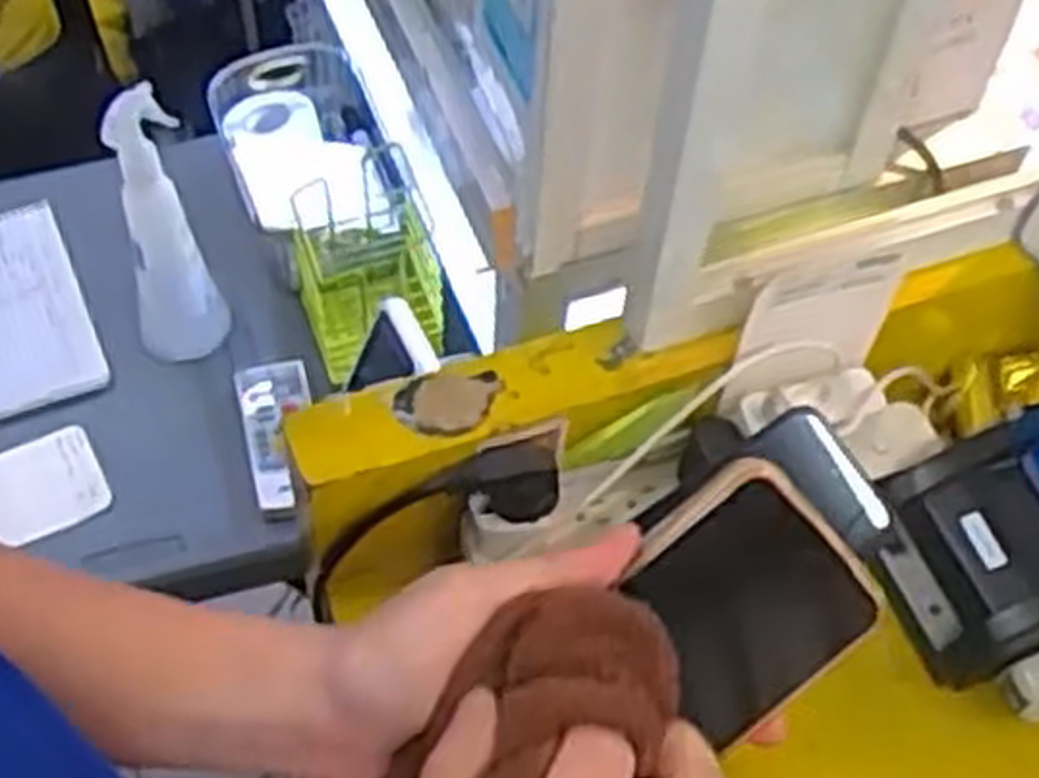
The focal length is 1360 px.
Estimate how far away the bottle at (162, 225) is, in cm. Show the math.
Edge pixels: (122, 91), (196, 360)
True span ≈ 20.6 cm
Span in the image = sqrt((196 - 122)^2 + (360 - 91)^2) = 279 px
Distance = focal length * true span / span in the image = 1360 * 20.6 / 279 = 100.4 cm
